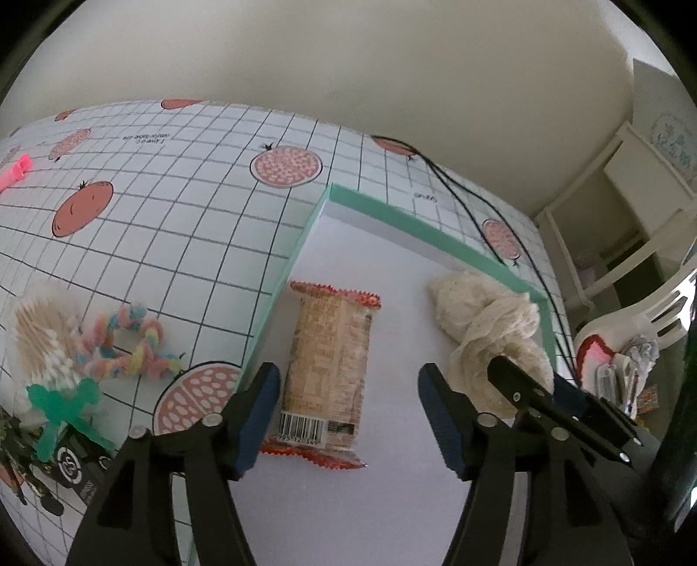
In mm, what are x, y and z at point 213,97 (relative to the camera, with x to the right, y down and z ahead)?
(-203, -306, 282)

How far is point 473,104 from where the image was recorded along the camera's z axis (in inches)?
11.21

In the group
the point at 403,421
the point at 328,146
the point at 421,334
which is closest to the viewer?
the point at 403,421

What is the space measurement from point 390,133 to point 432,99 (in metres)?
0.087

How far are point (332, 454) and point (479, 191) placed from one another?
1.312 feet

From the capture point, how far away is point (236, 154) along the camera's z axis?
0.233 metres

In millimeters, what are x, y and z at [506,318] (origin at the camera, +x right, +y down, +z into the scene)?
(109, 13, 162)

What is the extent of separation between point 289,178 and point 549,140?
0.432 m

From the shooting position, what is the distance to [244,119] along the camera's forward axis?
0.873 ft

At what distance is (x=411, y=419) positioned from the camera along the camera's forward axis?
0.499ft

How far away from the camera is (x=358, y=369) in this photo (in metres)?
0.135

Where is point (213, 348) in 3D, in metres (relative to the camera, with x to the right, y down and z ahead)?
(-0.080, 0.030, 0.145)

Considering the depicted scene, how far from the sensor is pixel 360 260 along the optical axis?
0.648ft

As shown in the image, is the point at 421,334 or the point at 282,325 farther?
the point at 421,334

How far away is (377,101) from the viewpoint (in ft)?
0.998

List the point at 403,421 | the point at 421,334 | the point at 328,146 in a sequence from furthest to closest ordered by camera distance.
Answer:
1. the point at 328,146
2. the point at 421,334
3. the point at 403,421

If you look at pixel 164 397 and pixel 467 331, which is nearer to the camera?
pixel 164 397

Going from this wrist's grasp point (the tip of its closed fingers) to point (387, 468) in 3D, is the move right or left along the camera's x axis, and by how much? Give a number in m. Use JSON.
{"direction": "right", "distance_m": 0.024}

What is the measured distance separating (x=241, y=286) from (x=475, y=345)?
0.163 metres

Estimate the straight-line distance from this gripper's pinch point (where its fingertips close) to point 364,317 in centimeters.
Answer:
3.3

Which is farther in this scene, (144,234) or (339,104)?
(339,104)

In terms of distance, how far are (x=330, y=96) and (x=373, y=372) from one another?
14.25 inches

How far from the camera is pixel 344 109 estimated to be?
0.317 m

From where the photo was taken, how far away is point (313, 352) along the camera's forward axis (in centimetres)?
13.1

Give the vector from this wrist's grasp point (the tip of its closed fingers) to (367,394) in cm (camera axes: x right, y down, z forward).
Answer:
(1.2, 2.2, 2.1)

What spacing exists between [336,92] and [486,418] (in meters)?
0.401

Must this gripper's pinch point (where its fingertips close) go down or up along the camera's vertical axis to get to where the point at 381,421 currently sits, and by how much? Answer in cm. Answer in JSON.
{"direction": "down", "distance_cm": 3.7}
